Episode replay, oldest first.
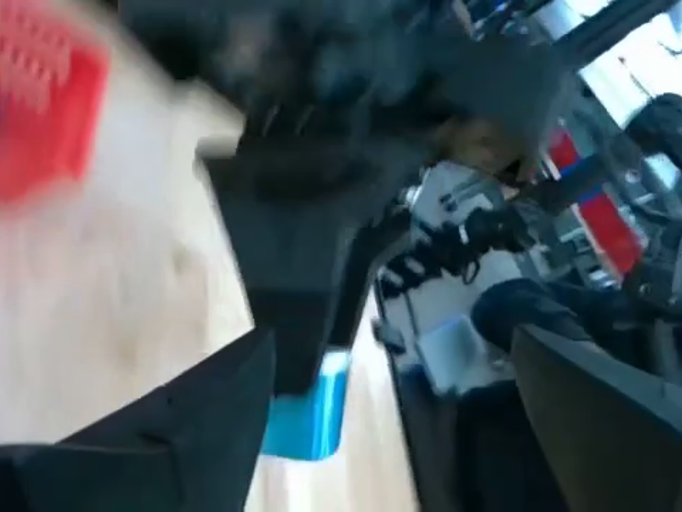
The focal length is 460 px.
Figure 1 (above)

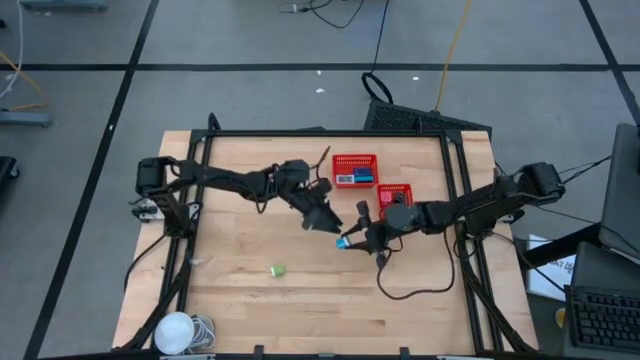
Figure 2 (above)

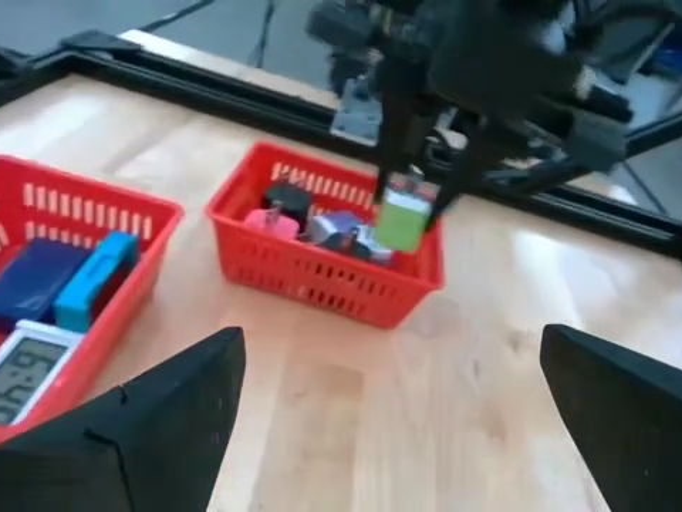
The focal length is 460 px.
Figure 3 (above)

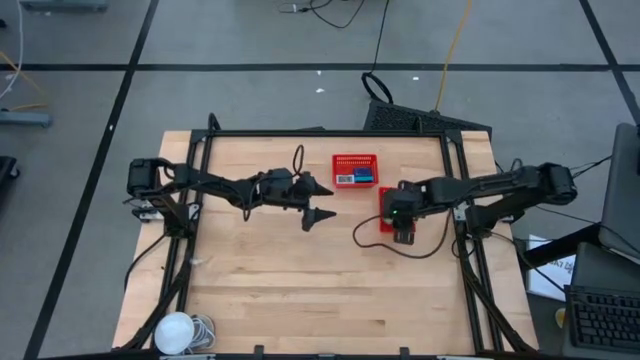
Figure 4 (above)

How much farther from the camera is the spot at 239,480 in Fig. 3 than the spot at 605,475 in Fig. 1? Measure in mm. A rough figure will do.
147 mm
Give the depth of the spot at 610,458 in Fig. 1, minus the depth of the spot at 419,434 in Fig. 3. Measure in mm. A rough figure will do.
-193 mm
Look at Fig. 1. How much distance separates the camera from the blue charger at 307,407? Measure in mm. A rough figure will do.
144 mm
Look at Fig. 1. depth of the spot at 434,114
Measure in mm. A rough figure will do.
161 mm
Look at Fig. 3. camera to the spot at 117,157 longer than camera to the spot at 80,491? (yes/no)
Yes
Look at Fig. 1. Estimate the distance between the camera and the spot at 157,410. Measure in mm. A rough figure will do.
67 mm
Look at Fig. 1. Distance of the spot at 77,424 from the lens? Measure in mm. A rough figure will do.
227 mm
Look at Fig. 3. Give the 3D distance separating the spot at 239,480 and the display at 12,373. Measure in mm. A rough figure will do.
116 mm
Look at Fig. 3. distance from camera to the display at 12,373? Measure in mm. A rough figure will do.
213 mm
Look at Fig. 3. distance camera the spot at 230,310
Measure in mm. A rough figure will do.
298 mm
